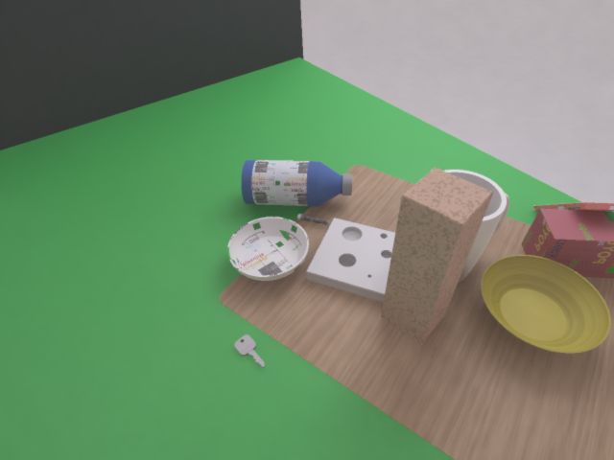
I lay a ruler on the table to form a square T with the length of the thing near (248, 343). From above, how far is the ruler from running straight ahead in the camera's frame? 48 degrees.
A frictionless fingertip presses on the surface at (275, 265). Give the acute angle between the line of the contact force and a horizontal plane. 90 degrees.
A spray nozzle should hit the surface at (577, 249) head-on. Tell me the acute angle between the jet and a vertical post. 90 degrees.
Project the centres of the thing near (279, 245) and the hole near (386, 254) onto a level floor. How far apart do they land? 14.4 centimetres.
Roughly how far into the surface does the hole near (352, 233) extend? 0.8 centimetres.
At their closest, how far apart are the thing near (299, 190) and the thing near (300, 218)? 1.3 centimetres.
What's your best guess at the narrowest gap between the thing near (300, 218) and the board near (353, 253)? 0.7 centimetres.
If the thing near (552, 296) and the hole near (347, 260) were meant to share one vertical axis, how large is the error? 20.5 centimetres.
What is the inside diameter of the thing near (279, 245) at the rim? 9.5 centimetres.
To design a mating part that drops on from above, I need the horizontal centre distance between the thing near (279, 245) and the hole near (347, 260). 9.7 centimetres.
